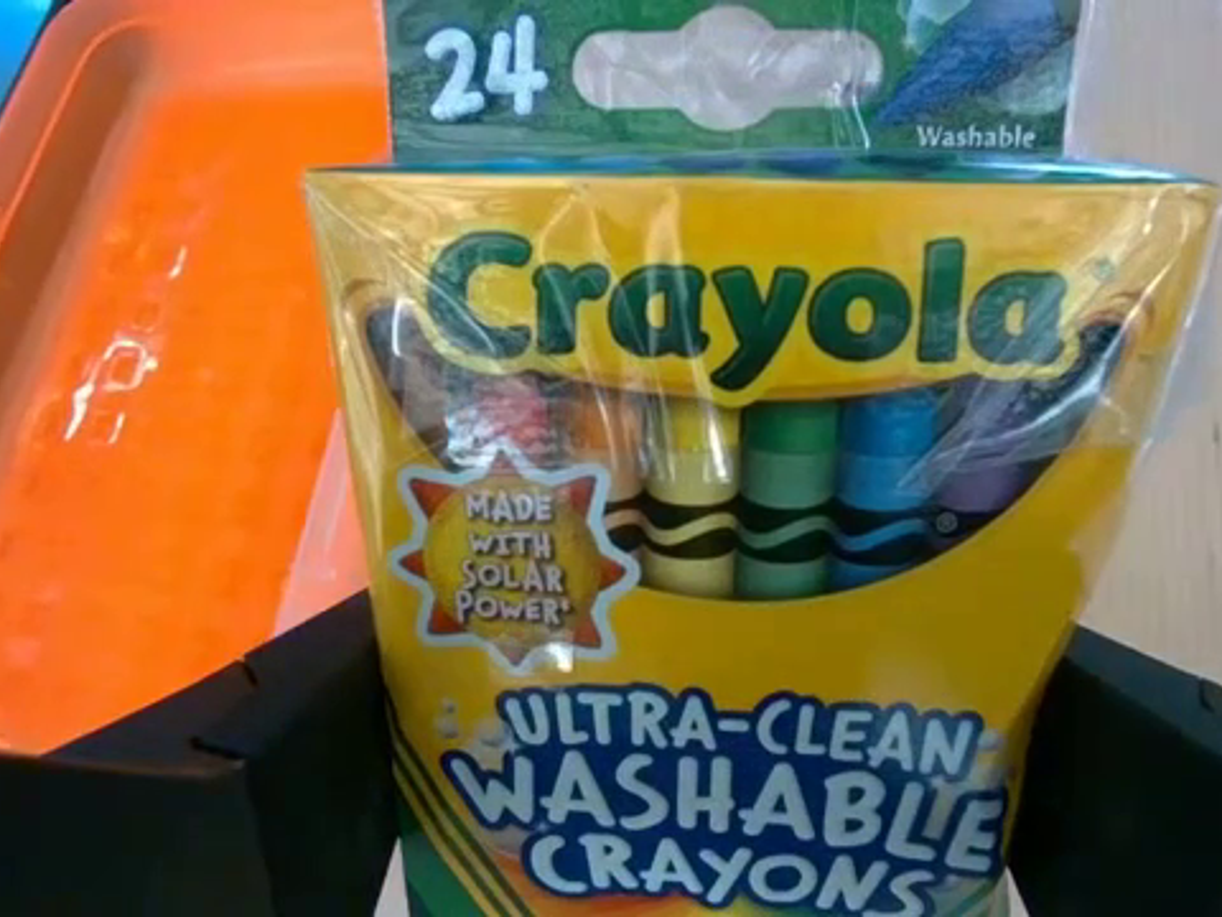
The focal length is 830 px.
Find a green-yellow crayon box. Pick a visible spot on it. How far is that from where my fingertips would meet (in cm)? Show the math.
Where the fingertips would meet: at (694, 611), depth ≈ 11.0 cm
Green-yellow crayon box: at (754, 393), depth ≈ 6.6 cm
Ahead = object depth − fingertip depth = 6.6 − 11.0 = -4.4 cm
Right of the fingertips ≈ 0.1 cm
Down from the fingertips ≈ -2.5 cm
Straight-line distance = √(ahead² + right² + down²) = √((-4.4)² + 0.1² + (-2.5)²) = 5.1 cm
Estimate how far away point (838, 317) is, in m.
0.064
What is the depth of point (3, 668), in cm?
20.4
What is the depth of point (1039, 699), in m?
0.077
